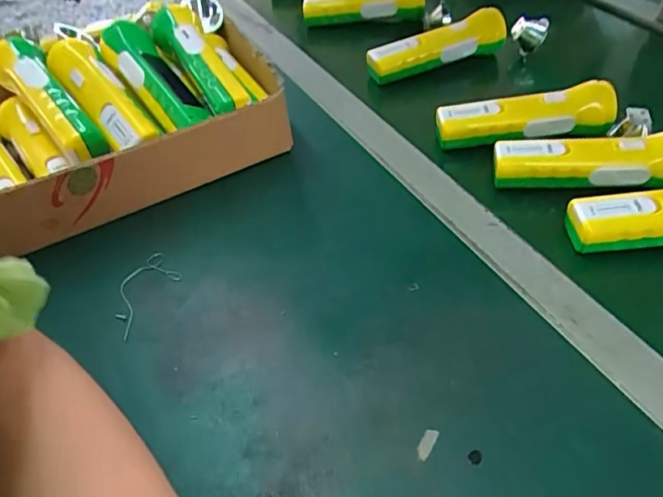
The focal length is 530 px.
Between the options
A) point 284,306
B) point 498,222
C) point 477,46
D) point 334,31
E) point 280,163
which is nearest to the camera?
point 284,306

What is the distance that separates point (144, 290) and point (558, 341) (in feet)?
1.069

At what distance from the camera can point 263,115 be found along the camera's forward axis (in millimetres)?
506

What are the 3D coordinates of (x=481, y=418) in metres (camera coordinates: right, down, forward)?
(0.097, 0.110, 0.344)

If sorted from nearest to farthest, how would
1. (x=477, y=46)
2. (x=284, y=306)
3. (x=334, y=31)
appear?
(x=284, y=306)
(x=477, y=46)
(x=334, y=31)

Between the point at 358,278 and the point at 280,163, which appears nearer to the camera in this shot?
the point at 358,278

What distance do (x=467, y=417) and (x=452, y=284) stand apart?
110 millimetres

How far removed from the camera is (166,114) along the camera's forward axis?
0.501 meters

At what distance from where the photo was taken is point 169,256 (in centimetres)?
46.5

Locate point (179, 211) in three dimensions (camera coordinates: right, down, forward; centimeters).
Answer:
(-14.7, -3.6, 51.3)

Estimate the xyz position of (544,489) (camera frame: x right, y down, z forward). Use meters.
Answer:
(0.126, 0.143, 0.315)

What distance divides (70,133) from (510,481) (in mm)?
449

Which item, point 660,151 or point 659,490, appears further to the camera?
point 660,151

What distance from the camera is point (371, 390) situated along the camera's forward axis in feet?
1.183

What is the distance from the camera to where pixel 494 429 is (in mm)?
340

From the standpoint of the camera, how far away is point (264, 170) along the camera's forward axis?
54.3cm

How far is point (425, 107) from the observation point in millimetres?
794

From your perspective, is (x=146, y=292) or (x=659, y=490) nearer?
(x=659, y=490)

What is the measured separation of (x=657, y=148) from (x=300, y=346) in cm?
36.3

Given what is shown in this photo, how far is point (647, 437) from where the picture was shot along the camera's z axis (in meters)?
0.336

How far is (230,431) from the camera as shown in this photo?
0.352m

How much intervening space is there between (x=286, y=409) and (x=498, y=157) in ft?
0.976

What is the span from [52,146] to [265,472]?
1.256 feet
